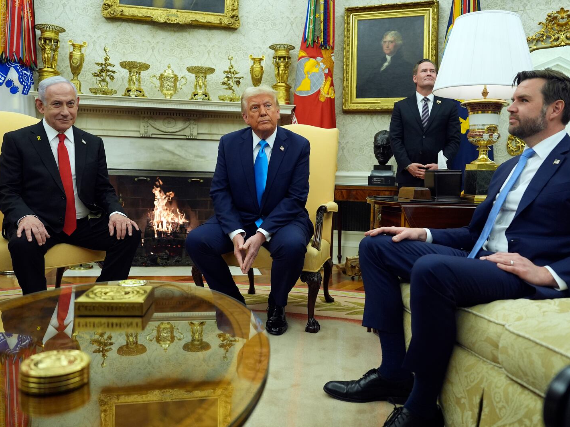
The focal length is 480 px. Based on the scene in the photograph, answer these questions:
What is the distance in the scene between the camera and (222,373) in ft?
3.77

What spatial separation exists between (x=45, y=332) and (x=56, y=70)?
3790 mm

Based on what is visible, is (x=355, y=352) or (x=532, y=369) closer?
(x=532, y=369)

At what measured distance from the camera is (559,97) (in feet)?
5.72

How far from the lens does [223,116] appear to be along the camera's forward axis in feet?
15.6

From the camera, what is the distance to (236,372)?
1.15 metres

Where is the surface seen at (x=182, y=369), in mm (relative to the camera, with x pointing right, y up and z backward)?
(-250, -382, -1183)

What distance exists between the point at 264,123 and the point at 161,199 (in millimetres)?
2214

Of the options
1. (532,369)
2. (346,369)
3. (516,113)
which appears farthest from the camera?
(346,369)

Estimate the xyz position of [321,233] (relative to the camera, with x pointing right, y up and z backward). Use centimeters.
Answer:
(23, -12, -298)

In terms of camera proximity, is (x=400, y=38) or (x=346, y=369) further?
(x=400, y=38)

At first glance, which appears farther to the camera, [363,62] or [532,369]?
[363,62]

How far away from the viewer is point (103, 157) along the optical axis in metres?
2.97

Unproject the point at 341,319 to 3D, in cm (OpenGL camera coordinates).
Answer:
(35, -66, -300)

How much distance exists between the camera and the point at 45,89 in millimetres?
2735

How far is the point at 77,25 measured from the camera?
184 inches

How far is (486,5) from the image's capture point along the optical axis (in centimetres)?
470

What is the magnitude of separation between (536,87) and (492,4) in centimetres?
347

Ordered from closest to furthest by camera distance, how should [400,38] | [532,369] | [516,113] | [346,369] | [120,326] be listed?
[532,369] < [120,326] < [516,113] < [346,369] < [400,38]

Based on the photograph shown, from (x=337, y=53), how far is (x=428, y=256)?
12.8 ft

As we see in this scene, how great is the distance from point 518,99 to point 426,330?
962 mm

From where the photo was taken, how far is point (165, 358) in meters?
1.25

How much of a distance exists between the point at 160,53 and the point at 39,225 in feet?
9.46
